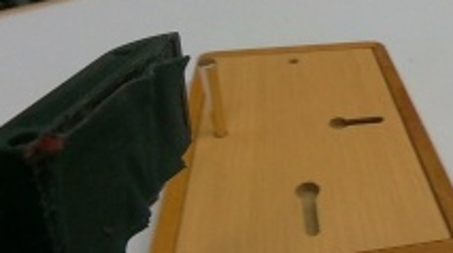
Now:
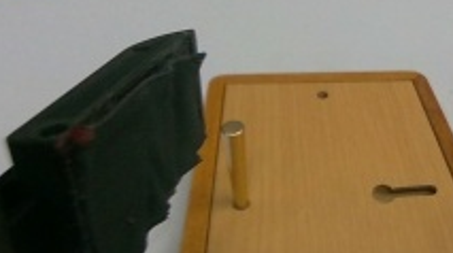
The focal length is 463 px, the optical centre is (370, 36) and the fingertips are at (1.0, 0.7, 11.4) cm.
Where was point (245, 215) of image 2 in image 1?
[223, 141]
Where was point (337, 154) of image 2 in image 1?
[301, 99]
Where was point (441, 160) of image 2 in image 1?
[389, 99]
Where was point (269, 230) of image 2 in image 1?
[242, 150]
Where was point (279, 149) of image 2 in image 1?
[254, 98]
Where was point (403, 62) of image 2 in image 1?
[367, 36]
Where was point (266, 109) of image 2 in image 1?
[245, 73]
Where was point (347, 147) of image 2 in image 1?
[311, 95]
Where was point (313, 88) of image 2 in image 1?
[286, 57]
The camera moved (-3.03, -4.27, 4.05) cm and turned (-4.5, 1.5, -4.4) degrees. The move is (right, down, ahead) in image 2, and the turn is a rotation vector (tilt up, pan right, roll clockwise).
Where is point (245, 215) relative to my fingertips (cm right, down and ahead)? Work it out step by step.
Match in image 1: (223, 141)
Lens distortion: small
With the camera's turn undone = (223, 141) rotated by (4.5, -1.5, 4.4) degrees = (205, 92)
Parallax in y = 92 - 215 = -123 px
Pixels from centre = 92 - 36 = 56 px
Depth = (focal length × move down - pixels from centre × move ahead) / parallax = (463 × (-4.27) - 56 × 4.05) / (-123) = (-1977.01 - 226.8) / (-123) = -2203.81 / (-123) = 17.9 cm
Right of the camera = (x - centre x) × depth / focal length = (245 - 370) × 17.9 / 463 = -4.8 cm
Down from the camera = (y - centre y) × depth / focal length = (215 - 36) × 17.9 / 463 = 6.9 cm
From the fingertips = (right, down, depth) - fingertips = (-4.8, 6.9, 17.9) - (1.0, 0.7, 11.4) = (-5.8, 6.2, 6.5) cm
Between the fingers? no
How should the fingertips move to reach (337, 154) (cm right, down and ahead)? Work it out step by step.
Match in image 1: (301, 99)
Lens distortion: small
With the camera's turn undone = (301, 99) rotated by (4.5, -1.5, 4.4) degrees = (286, 57)
Parallax in y = 57 - 154 = -97 px
Pixels from centre = 57 - 36 = 21 px
Depth = (focal length × move down - pixels from centre × move ahead) / parallax = (463 × (-4.27) - 21 × 4.05) / (-97) = (-1977.01 - 85.05) / (-97) = -2062.06 / (-97) = 21.3 cm
Right of the camera = (x - centre x) × depth / focal length = (337 - 370) × 21.3 / 463 = -1.5 cm
Down from the camera = (y - centre y) × depth / focal length = (154 - 36) × 21.3 / 463 = 5.4 cm
From the fingertips = (right, down, depth) - fingertips = (-1.5, 5.4, 21.3) - (1.0, 0.7, 11.4) = (-2.5, 4.7, 9.9) cm
Between the fingers? no
